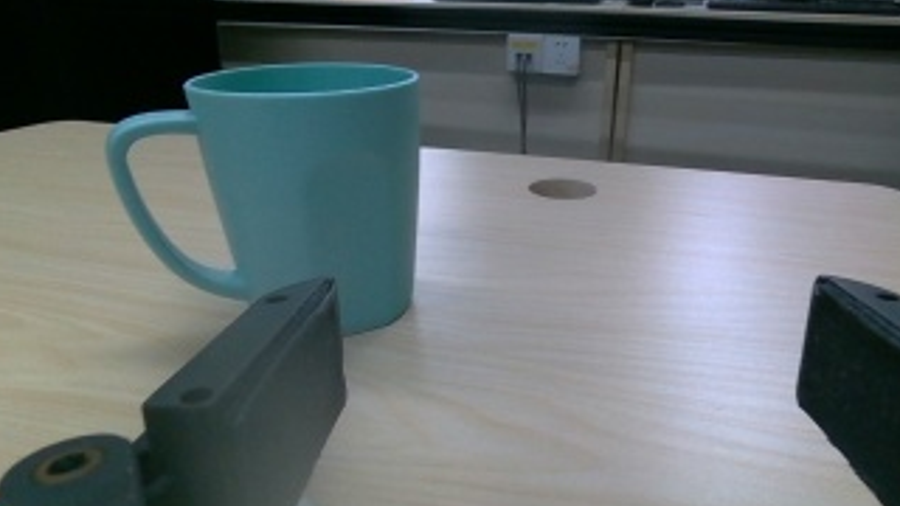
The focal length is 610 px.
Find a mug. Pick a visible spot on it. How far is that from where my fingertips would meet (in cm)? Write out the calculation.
Where the fingertips would meet: at (567, 307), depth: about 11.2 cm
Mug: at (307, 127), depth: about 20.7 cm
Forward = object depth - fingertip depth = 20.7 - 11.2 = 9.5 cm
Right of the fingertips: about -8.0 cm
Down from the fingertips: about -5.5 cm
Straight-line distance = sqrt(forward^2 + right^2 + down^2) = sqrt(9.5^2 + (-8.0)^2 + (-5.5)^2) = 13.6 cm
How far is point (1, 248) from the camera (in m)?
0.332
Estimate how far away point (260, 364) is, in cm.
7.2
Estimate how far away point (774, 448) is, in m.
0.199
